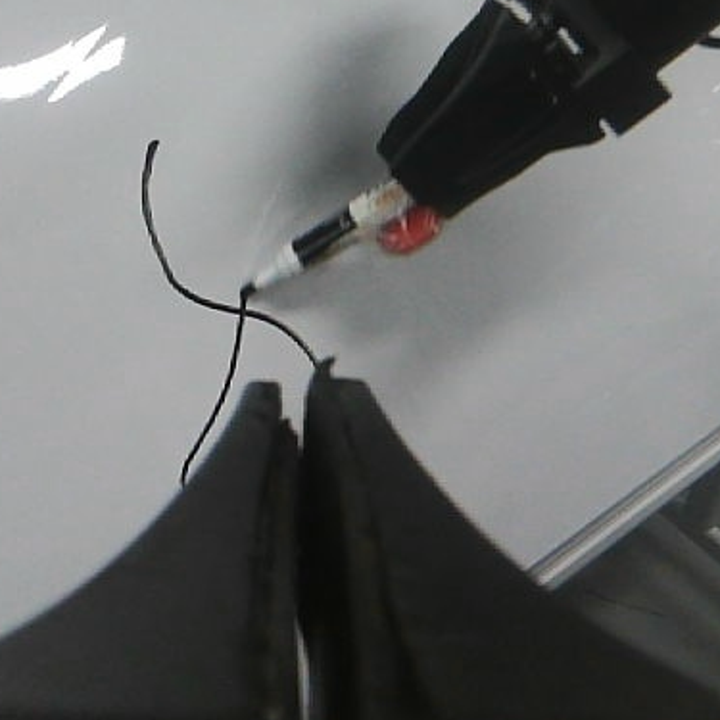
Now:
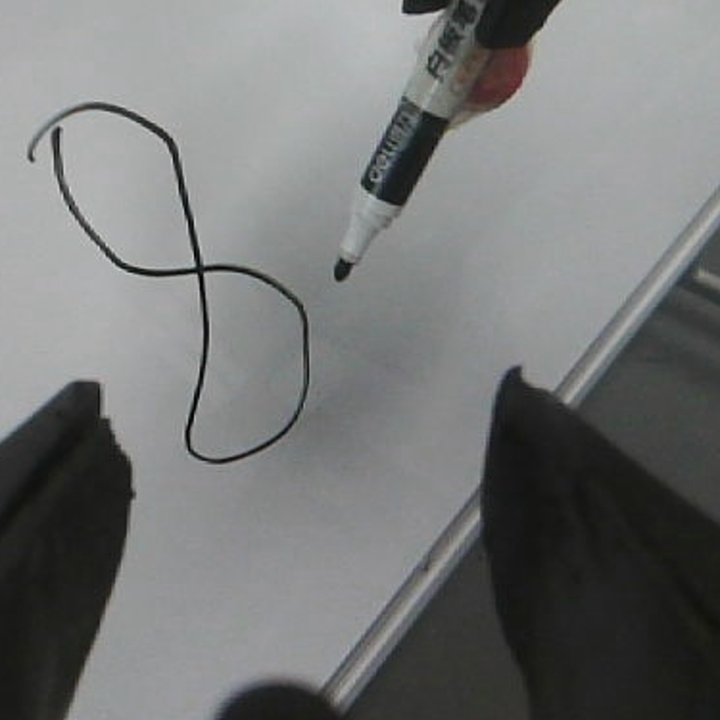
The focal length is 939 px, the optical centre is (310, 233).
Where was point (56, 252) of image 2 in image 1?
[120, 252]
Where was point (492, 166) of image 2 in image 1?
[538, 308]
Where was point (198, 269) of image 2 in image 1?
[241, 313]
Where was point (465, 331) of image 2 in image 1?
[475, 460]
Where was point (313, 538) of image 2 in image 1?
hidden
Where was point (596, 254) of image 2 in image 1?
[619, 428]
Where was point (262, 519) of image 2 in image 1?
hidden
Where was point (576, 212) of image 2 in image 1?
[609, 380]
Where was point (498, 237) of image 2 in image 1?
[528, 378]
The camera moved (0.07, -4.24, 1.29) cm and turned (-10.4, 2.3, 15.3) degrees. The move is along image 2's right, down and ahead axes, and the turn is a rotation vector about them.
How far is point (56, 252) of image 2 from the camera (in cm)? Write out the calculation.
In image 1: (120, 252)
Lens distortion: small
Corrected for the turn = (120, 252) rotated by (10.4, -2.3, -15.3) degrees = (68, 138)
Shift in y = 138 - 252 = -114 px
Pixels from centre = 138 - 233 = -95 px
Depth = (focal length * move down - pixels from centre * move ahead) / shift = (939 * (-4.24) - (-95) * 1.29) / (-114) = (-3981.36 - (-122.55)) / (-114) = -3858.81 / (-114) = 33.8 cm
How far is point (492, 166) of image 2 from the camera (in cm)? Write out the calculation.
In image 1: (538, 308)
Lens distortion: small
Corrected for the turn = (538, 308) rotated by (10.4, -2.3, -15.3) degrees = (489, 81)
Shift in y = 81 - 166 = -85 px
Pixels from centre = 81 - 233 = -152 px
Depth = (focal length * move down - pixels from centre * move ahead) / shift = (939 * (-4.24) - (-152) * 1.29) / (-85) = (-3981.36 - (-196.08)) / (-85) = -3785.28 / (-85) = 44.5 cm
